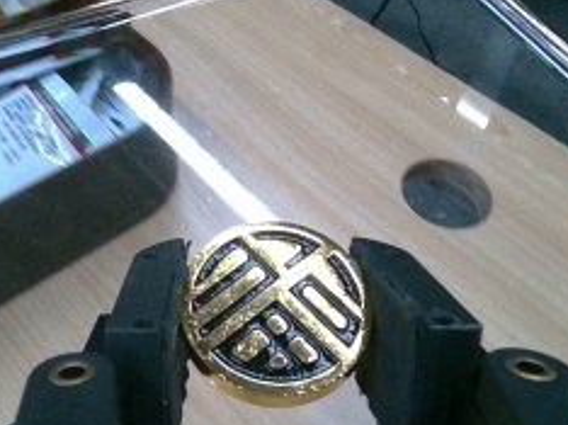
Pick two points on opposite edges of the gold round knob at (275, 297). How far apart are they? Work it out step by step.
Real span: about 3.2 cm
Opposite edges: (275, 224), (275, 404)
Span in the image = 404 - 224 = 180 px
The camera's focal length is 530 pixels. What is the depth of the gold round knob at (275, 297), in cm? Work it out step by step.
Depth = focal length * real span / span in the image = 530 * 3.2 / 180 = 9.4 cm
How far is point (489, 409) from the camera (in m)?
0.07
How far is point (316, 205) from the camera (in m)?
0.29
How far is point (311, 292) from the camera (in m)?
0.09
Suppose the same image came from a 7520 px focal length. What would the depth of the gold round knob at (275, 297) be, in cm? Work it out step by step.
Depth = focal length * real span / span in the image = 7520 * 3.2 / 180 = 133.7 cm
